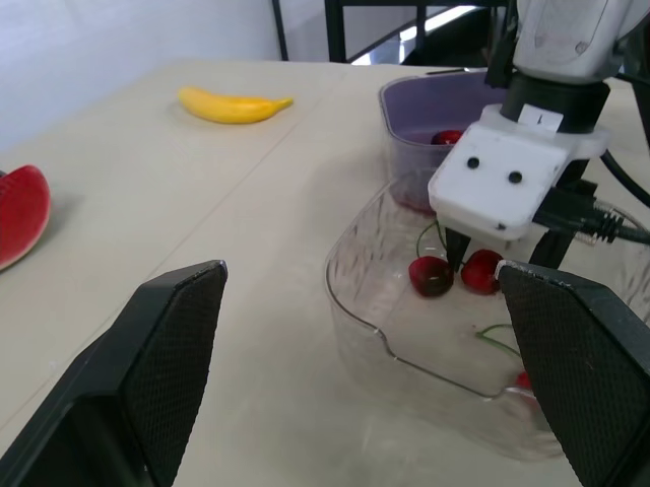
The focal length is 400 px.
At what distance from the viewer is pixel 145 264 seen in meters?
0.35

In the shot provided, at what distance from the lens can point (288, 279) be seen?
1.034 ft

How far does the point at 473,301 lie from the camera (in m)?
0.28

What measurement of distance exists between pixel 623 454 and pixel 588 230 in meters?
0.12

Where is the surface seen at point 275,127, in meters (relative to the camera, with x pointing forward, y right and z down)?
(0.522, -0.065, -0.152)

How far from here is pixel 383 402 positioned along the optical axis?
0.773 ft

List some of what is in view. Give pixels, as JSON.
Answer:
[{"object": "purple colander", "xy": [447, 111]}]

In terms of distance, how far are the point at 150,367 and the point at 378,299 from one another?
239 millimetres

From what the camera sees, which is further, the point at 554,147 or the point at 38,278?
the point at 38,278

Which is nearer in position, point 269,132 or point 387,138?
point 387,138

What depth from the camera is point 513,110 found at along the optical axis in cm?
20.7

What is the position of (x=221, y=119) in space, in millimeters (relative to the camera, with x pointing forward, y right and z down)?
(536, -140, -167)

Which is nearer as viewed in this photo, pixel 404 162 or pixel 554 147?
pixel 554 147

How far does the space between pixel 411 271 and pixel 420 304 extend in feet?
0.08

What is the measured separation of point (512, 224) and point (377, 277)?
15.2 cm

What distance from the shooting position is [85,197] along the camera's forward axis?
0.44 metres

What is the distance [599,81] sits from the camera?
0.18 meters

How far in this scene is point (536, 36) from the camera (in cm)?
18.4
